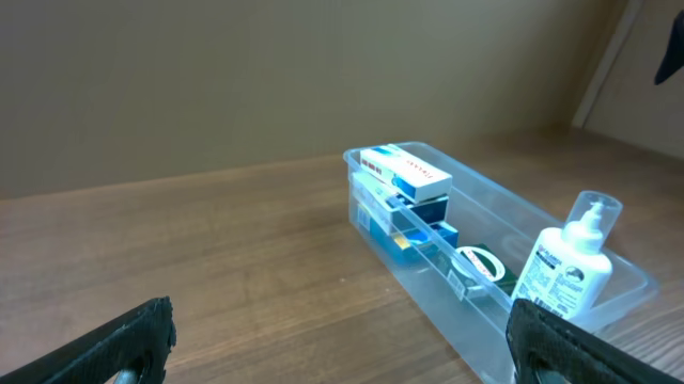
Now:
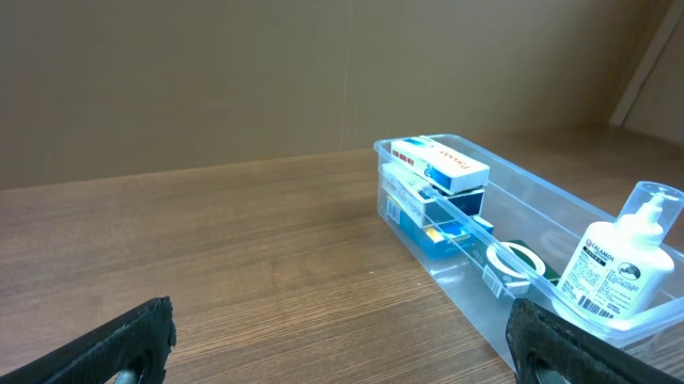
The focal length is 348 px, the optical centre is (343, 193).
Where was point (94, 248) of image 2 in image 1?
[63, 265]
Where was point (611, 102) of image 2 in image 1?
[572, 105]
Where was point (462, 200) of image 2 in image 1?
[427, 207]
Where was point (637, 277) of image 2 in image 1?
[581, 280]
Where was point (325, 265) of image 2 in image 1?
[297, 274]
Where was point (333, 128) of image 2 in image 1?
[306, 135]
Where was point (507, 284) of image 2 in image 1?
[469, 287]
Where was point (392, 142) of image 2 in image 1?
[361, 151]
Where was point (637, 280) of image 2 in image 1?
[581, 282]
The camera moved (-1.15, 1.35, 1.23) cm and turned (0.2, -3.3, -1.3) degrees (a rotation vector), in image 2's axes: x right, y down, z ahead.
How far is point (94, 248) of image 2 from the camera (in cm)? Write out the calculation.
In image 1: (63, 265)
Lens distortion: small
Corrected for the turn = (63, 265) rotated by (-0.2, 3.3, 1.3) degrees = (93, 257)
Shift in y = 257 − 248 = 9 px, too small to triangulate
Depth by eye ≈ 39.4 cm
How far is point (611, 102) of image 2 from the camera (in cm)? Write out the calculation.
In image 1: (572, 105)
Lens distortion: small
Corrected for the turn = (572, 105) rotated by (-0.2, 3.3, 1.3) degrees = (604, 108)
Shift in x = 604 − 611 = -7 px, too small to triangulate
Depth by eye ≈ 88.6 cm
